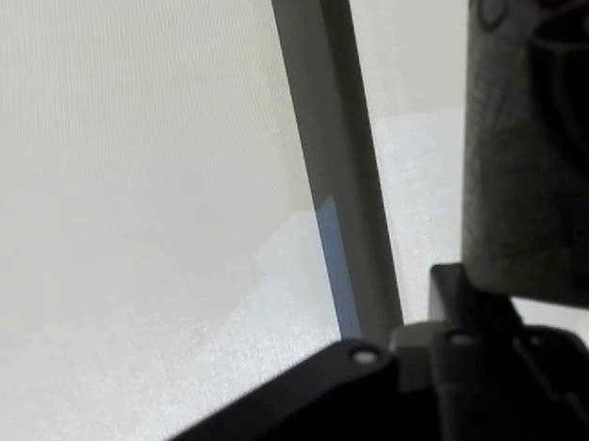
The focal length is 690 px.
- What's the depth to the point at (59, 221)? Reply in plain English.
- The point at (59, 221) appears at a camera distance of 900 millimetres.
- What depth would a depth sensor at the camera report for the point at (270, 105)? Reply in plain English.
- In camera coordinates, the point at (270, 105) has a depth of 919 millimetres.
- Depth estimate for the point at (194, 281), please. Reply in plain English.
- The z-distance from the camera to the point at (194, 281) is 963 millimetres.
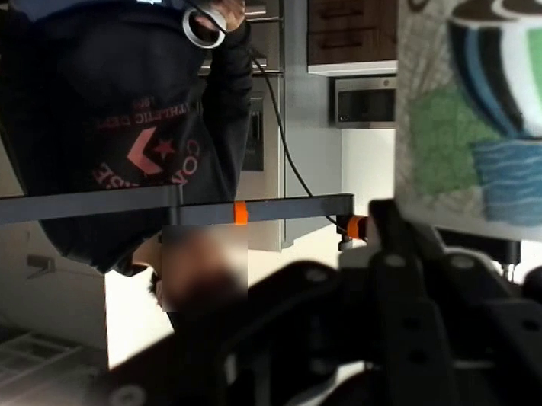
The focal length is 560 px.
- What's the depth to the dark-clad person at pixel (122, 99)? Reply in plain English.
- The dark-clad person at pixel (122, 99) appears at a camera distance of 1201 millimetres.
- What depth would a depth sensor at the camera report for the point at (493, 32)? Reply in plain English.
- In camera coordinates, the point at (493, 32) has a depth of 108 millimetres.
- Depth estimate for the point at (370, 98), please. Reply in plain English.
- The z-distance from the camera to the point at (370, 98) is 3316 millimetres.
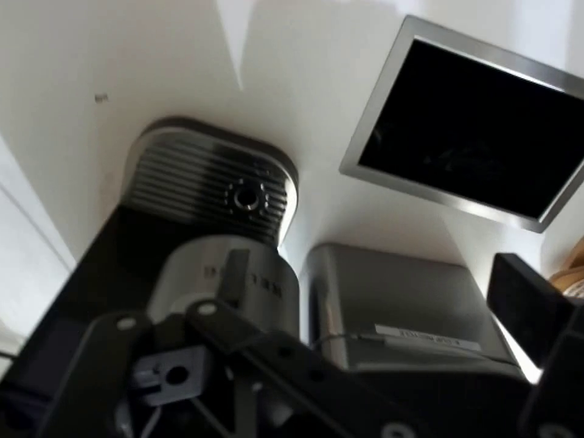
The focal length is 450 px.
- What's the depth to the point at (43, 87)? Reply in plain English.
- The point at (43, 87) appears at a camera distance of 484 millimetres.
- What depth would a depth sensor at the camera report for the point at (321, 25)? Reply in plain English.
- In camera coordinates, the point at (321, 25) has a depth of 448 millimetres.
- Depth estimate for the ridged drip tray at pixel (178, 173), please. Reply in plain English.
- The z-distance from the camera to the ridged drip tray at pixel (178, 173) is 516 millimetres.
